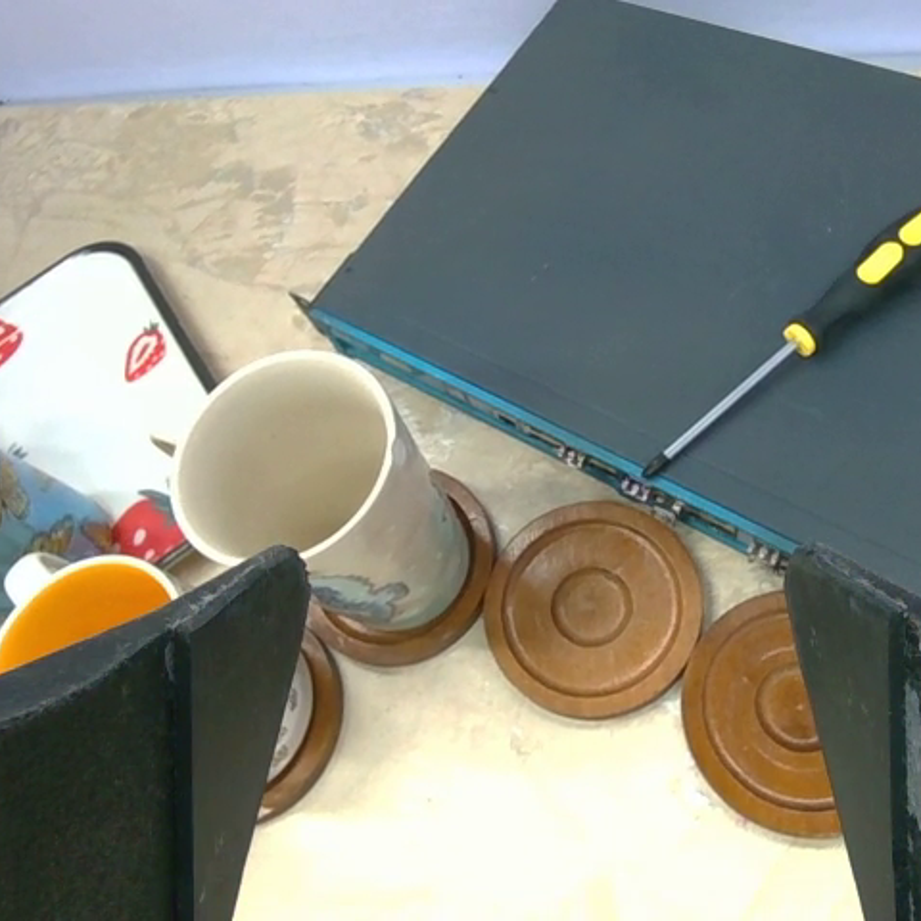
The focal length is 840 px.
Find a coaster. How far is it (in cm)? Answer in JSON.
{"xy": [745, 701], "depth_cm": 38.4}
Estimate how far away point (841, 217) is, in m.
0.440
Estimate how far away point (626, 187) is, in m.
0.476
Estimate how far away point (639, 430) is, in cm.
41.1
